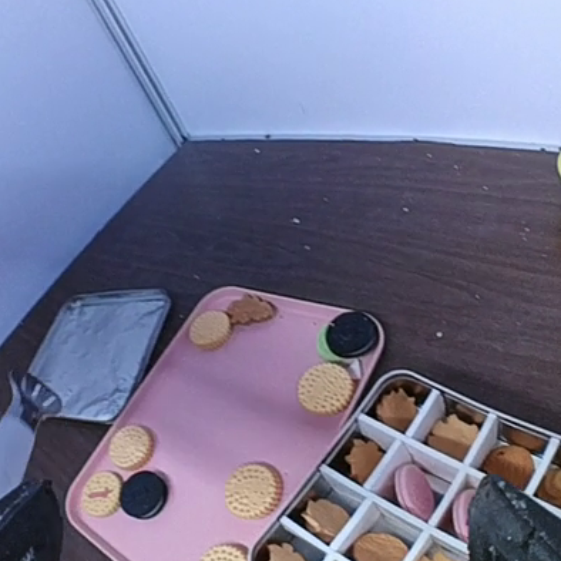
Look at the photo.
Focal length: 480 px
Tell me if the pink tray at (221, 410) is further right than the fingers. True or false?
Answer: False.
Please estimate how far the pink tray lies ahead of the gripper tips along its pointing axis. I need it in inches.
Answer: 11.0
